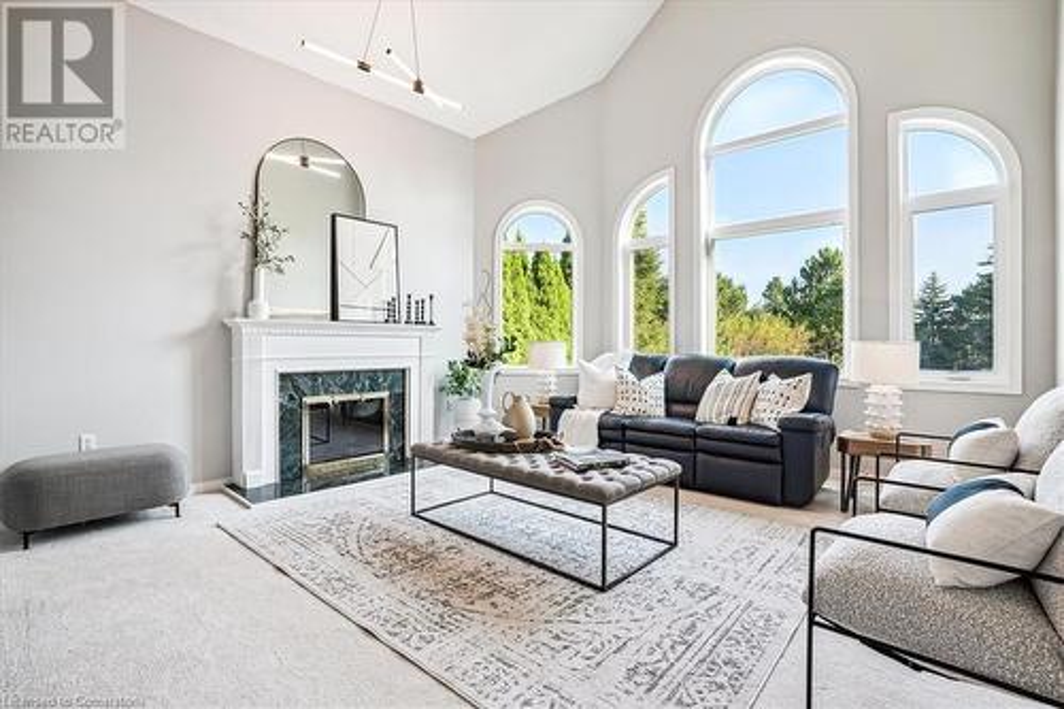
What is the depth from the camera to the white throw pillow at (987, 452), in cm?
223.8
